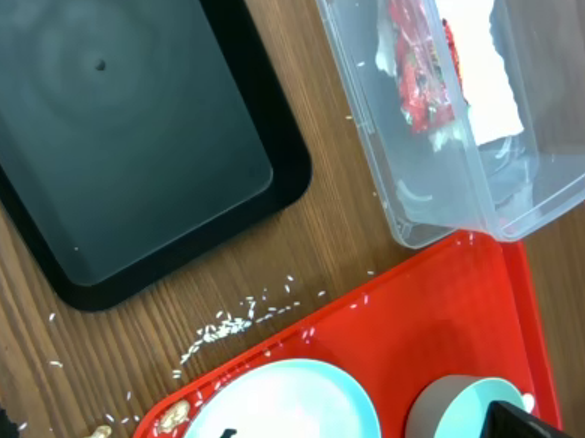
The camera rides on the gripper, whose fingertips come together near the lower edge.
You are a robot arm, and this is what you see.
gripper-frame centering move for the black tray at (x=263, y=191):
Right: 12 millimeters, then down: 47 millimeters.
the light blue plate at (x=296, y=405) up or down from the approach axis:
Down.
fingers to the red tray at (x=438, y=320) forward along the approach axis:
307 millimeters.
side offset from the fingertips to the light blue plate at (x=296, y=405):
Right: 39 millimeters.
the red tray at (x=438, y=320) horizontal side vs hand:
Right.
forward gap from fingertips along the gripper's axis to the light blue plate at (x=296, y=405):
224 millimeters.
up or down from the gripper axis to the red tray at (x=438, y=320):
Down.
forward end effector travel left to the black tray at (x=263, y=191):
279 millimeters.
